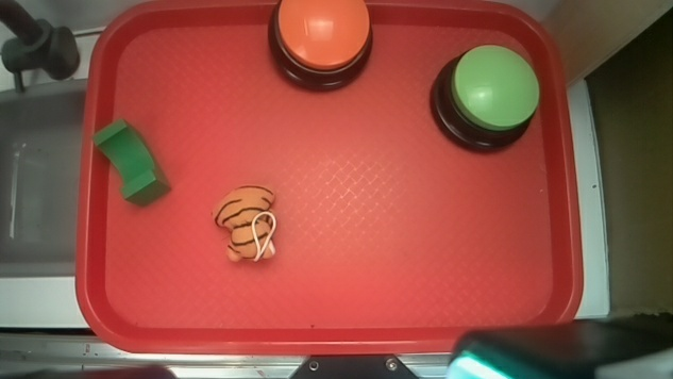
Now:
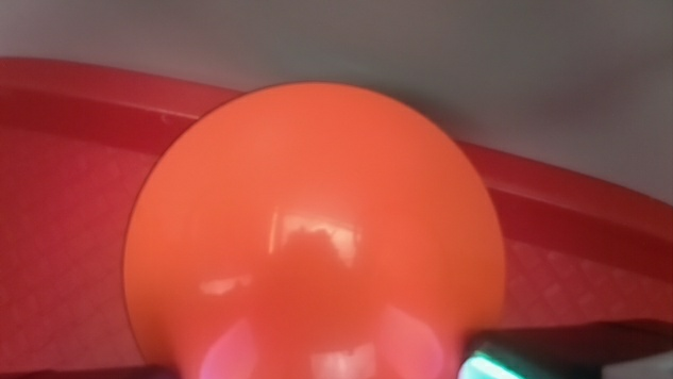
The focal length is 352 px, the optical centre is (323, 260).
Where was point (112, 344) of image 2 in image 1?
[261, 83]
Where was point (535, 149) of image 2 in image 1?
out of view
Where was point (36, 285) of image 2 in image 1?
[228, 73]
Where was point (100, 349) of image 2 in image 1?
[257, 85]
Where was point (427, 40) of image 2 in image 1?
out of view
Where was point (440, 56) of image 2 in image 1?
out of view
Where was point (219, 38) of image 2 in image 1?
out of view
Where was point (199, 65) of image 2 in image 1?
out of view
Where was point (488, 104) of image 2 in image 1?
out of view
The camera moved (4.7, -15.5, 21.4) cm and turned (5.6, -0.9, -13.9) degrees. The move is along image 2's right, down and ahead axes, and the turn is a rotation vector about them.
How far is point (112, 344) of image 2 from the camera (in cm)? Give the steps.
Same point in image 1: (261, 83)
Lens distortion: too large to triangulate
Estimated depth ≈ 9.9 cm
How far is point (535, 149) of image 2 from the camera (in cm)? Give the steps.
Same point in image 1: out of view, so can't triangulate
Estimated depth ≈ 9.3 cm
